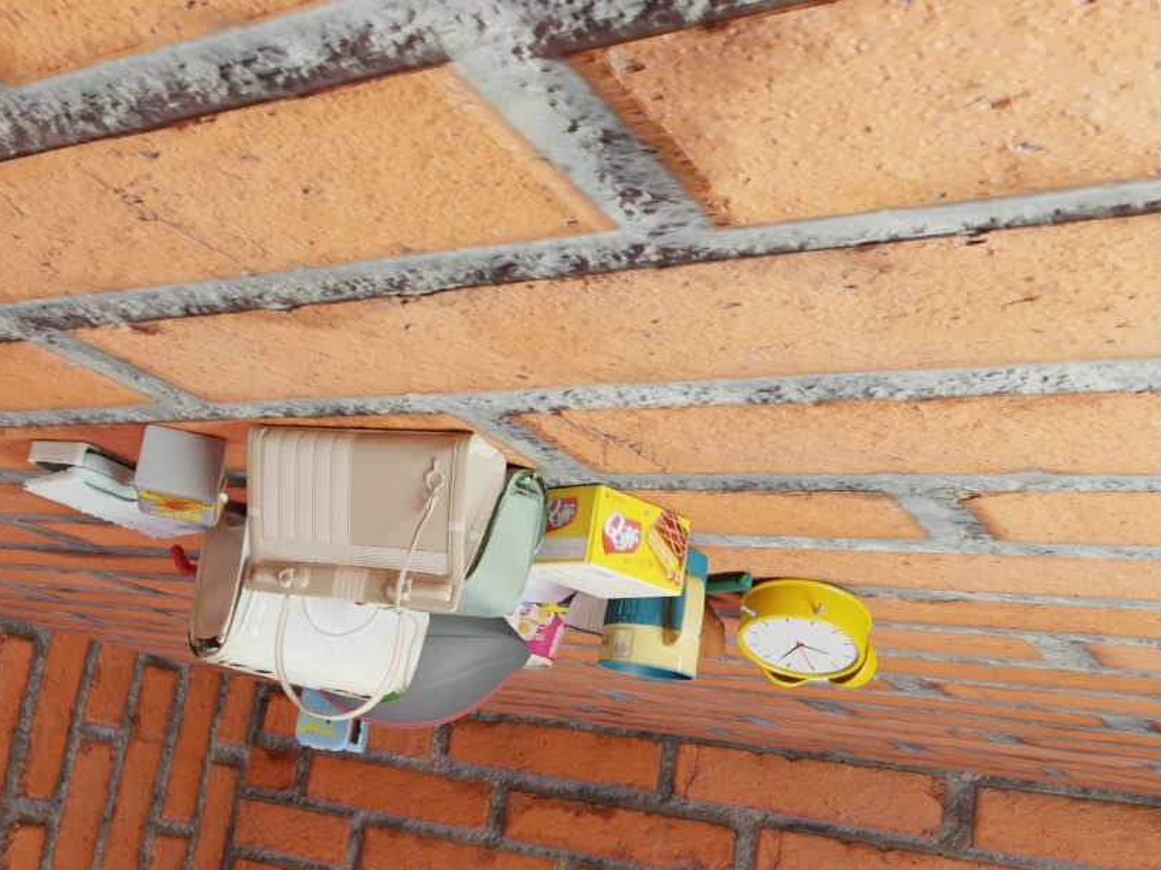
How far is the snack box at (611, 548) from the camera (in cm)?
98.1
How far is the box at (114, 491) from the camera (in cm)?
117.7
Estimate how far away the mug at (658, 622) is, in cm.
108.9
